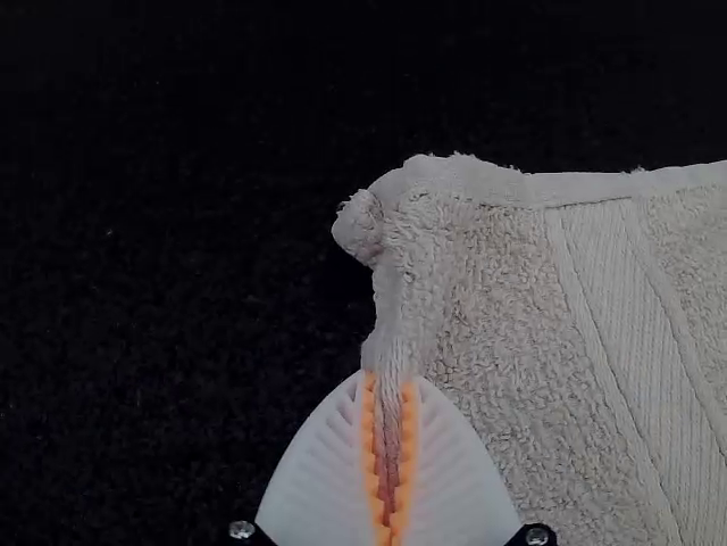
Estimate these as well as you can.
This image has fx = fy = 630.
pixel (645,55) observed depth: 7.2 inches.
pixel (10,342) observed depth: 4.3 inches.
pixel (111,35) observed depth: 6.5 inches.
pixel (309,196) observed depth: 5.4 inches.
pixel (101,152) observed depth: 5.4 inches.
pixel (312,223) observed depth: 5.2 inches.
